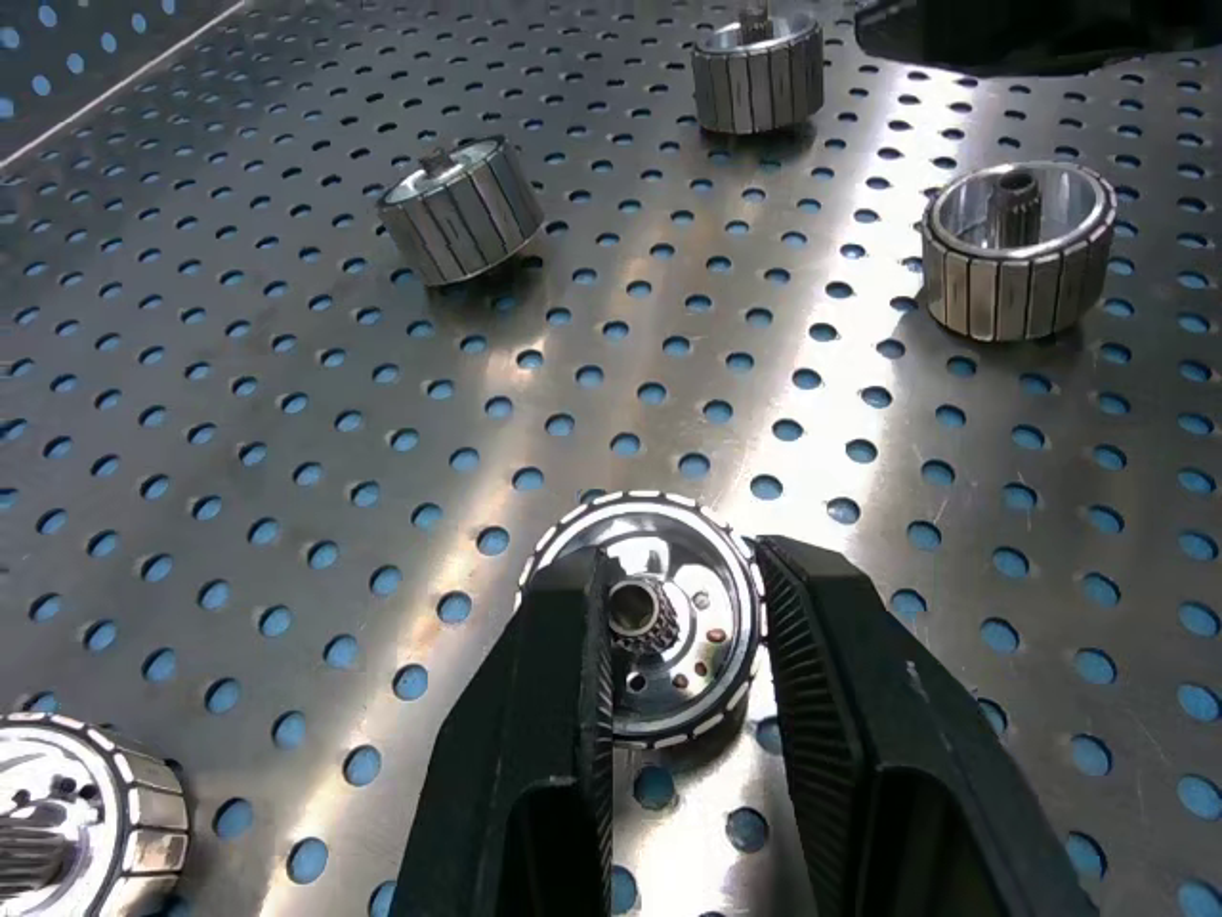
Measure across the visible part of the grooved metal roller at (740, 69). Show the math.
Actual size ≈ 3.6 cm
Edges: (693, 75), (822, 61)
Size in pixels = √((822 - 693)² + (75 - 61)²) = 130 px
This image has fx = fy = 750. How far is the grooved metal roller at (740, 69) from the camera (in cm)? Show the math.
Depth = focal length × actual size / size in pixels = 750 × 3.6 / 130 = 20.8 cm
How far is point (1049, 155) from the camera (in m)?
0.20
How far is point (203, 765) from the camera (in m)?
0.13
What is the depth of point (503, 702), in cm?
7.0
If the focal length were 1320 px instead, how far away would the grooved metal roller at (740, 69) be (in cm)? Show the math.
Depth = focal length × actual size / size in pixels = 1320 × 3.6 / 130 = 36.6 cm
